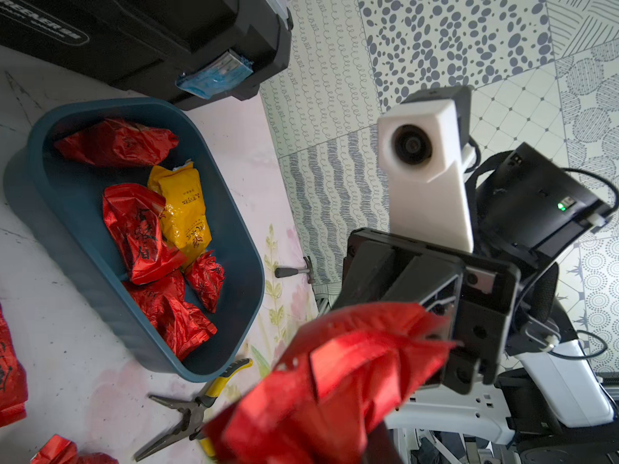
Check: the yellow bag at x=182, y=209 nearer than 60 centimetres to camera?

yes

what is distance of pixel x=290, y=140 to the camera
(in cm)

70.0 centimetres

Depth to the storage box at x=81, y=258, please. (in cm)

19.7 centimetres

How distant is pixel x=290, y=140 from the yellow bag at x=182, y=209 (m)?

0.470 metres

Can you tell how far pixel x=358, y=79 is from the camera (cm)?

61.0 centimetres

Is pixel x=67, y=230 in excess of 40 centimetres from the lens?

no

